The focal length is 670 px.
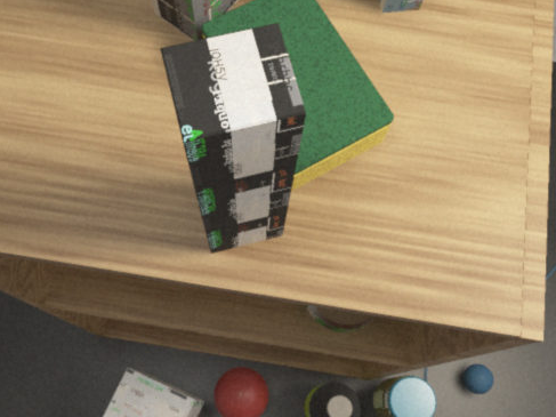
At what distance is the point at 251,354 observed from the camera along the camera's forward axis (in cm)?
98.1

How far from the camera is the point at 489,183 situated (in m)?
0.429

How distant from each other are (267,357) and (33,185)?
24.64 inches

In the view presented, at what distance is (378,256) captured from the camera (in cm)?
41.2

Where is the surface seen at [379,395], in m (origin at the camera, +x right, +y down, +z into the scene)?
(0.140, 0.259, 0.931)

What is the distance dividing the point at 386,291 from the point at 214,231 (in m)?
0.117

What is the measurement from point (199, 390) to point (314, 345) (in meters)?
0.346

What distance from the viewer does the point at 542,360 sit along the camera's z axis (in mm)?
1010

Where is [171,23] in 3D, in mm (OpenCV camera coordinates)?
(-72, -125, 448)

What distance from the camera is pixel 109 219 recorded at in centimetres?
41.2

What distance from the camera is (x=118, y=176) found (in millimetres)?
420

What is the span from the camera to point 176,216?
41.4cm

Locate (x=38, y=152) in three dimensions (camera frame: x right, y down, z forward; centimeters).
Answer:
(-15.2, -3.6, 42.3)

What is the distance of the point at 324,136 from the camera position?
39.3 cm

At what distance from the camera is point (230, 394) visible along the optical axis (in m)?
0.911
